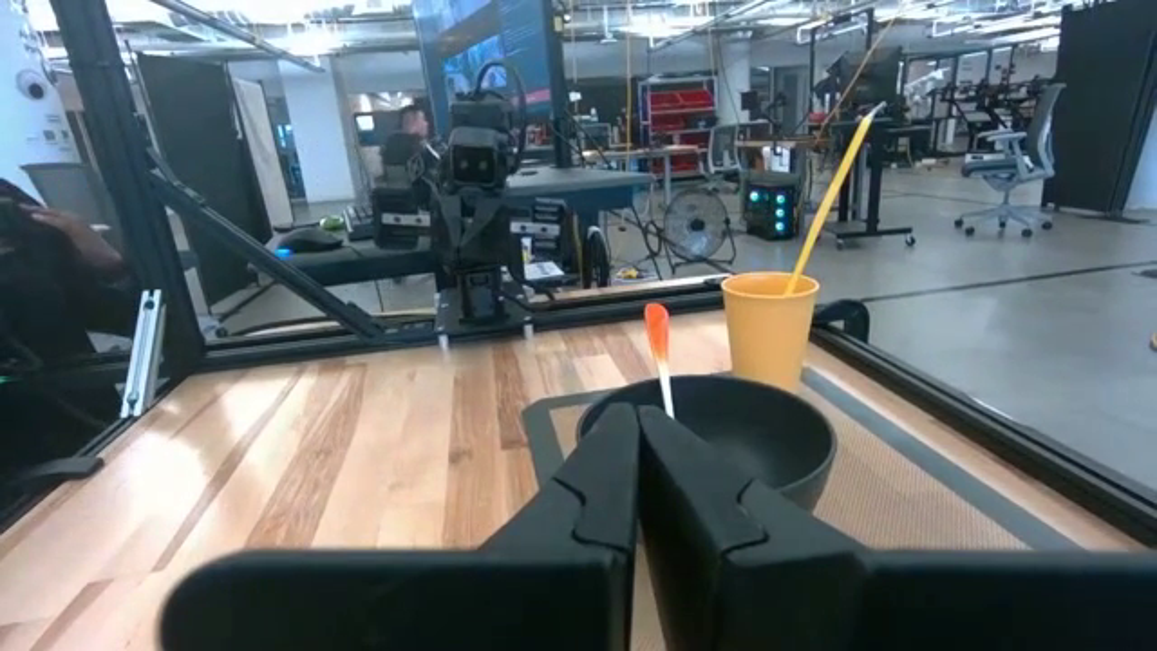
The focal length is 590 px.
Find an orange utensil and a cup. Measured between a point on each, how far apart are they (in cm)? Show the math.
Orange utensil: pixel (657, 317), depth: about 44.3 cm
Cup: pixel (769, 317), depth: about 48.6 cm
Gap in the image plane: about 9.9 cm
Depth gap = 48.6 - 44.3 = 4.3 cm
Straight-line distance = sqrt(gap in the image plane^2 + depth gap^2) = sqrt(9.9^2 + 4.3^2) = 10.8 cm
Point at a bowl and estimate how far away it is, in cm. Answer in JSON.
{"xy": [769, 433], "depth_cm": 37.3}
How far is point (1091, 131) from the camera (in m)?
4.55
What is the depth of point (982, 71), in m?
4.92
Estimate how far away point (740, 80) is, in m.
4.92
